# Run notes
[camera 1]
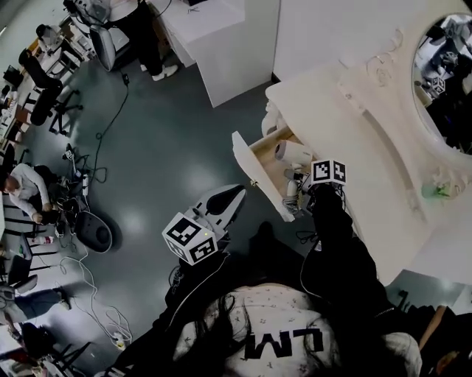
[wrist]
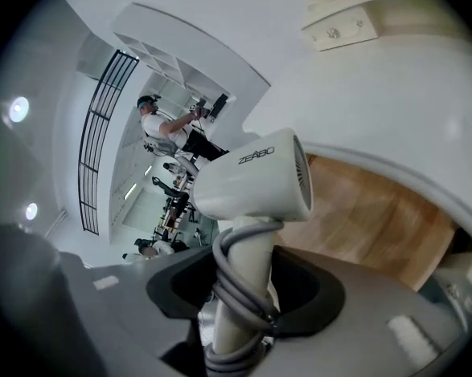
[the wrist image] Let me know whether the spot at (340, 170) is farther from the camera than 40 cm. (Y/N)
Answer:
N
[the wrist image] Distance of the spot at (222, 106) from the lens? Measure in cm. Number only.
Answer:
103.3
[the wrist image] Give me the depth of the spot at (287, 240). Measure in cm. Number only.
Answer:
23.4
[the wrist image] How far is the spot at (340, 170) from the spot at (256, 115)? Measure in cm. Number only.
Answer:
25.3
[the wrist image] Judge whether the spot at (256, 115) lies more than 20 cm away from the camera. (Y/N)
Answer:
Y
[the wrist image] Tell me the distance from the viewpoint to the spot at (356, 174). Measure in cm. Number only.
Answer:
16.3
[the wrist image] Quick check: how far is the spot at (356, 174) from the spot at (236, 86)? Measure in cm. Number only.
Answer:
84.5
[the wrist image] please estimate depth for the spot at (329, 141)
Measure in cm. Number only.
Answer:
12.3
